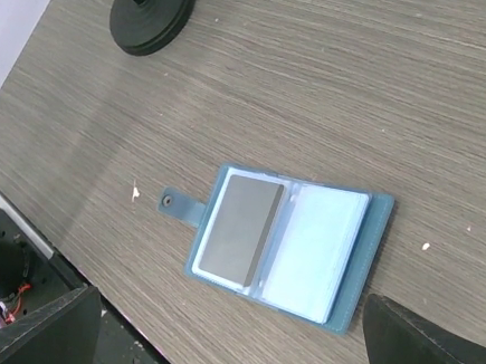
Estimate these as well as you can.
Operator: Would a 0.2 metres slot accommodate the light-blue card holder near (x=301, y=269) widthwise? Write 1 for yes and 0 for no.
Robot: 1
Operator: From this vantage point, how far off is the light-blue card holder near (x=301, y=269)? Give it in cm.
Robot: 35.4 centimetres
